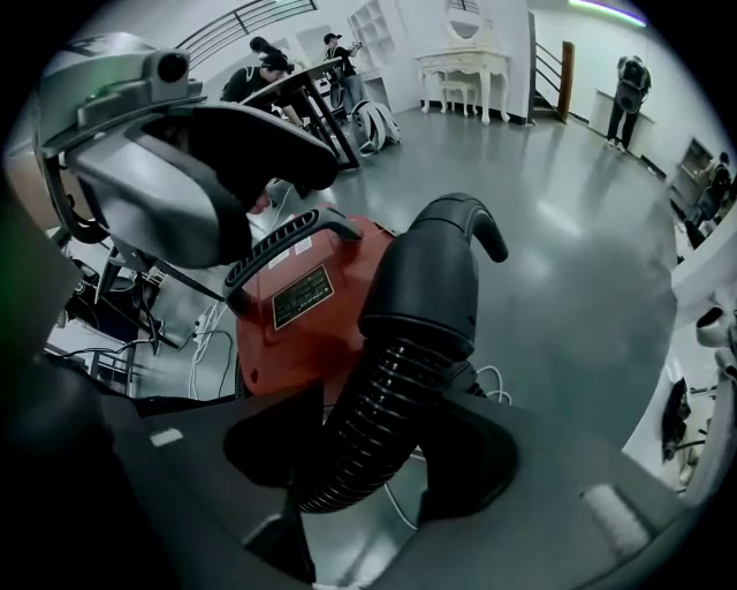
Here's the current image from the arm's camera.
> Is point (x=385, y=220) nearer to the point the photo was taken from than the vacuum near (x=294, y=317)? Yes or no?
No
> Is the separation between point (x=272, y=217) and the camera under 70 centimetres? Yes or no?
No
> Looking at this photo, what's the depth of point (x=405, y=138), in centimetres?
Roughly 118.6 centimetres
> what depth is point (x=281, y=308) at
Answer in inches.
Roughly 5.4 inches
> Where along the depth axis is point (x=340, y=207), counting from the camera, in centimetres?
Roughly 91.9 centimetres
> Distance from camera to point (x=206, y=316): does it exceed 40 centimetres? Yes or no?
Yes
